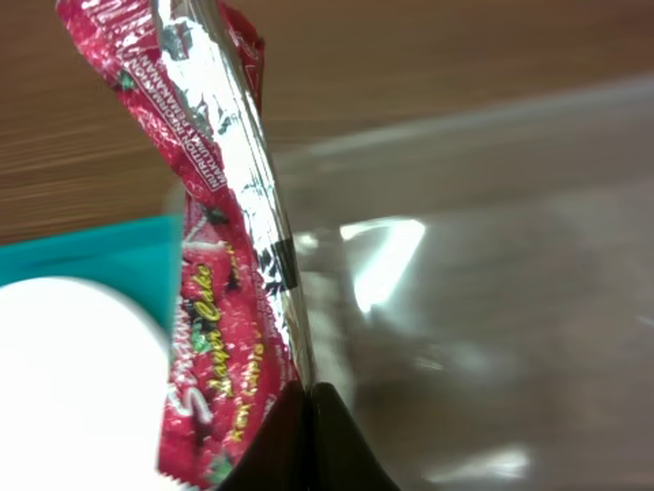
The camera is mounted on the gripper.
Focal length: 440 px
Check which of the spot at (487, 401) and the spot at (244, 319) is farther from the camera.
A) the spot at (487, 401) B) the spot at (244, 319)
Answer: A)
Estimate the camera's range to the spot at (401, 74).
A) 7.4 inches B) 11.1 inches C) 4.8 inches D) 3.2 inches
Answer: B)
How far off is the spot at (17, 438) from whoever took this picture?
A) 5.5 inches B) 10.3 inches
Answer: B)
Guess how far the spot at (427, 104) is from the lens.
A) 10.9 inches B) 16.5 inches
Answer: A)
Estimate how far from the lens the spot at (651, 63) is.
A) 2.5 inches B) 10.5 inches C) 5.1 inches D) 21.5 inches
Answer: B)
